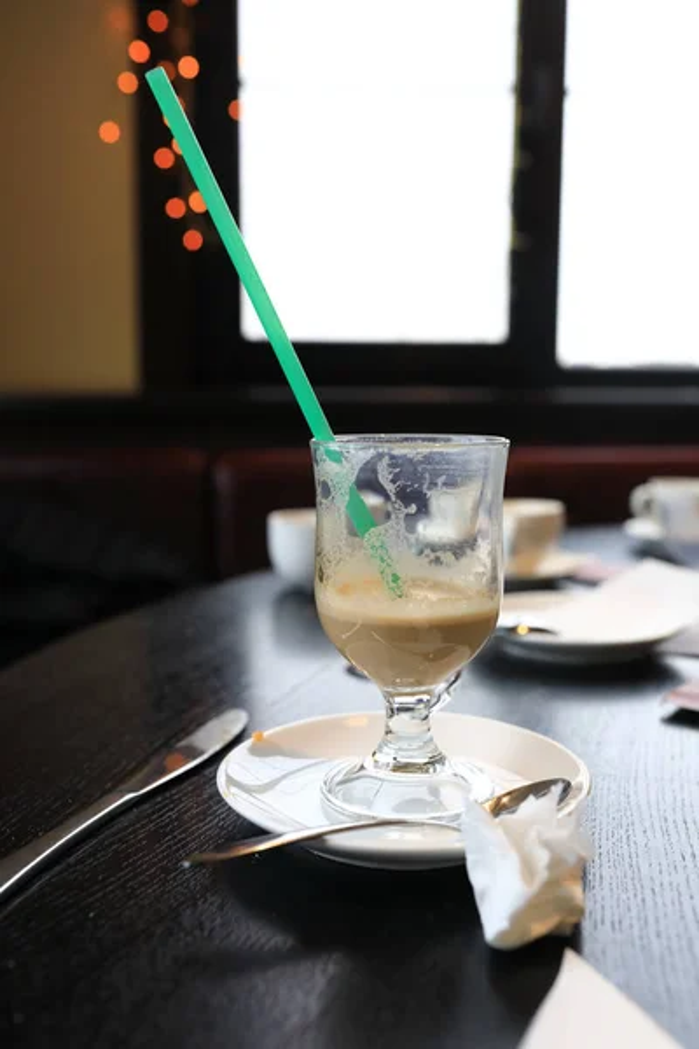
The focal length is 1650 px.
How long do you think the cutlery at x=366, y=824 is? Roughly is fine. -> 0.14 m
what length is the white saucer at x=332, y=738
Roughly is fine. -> 0.14 m
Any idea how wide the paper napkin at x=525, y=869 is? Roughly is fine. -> 0.04 m
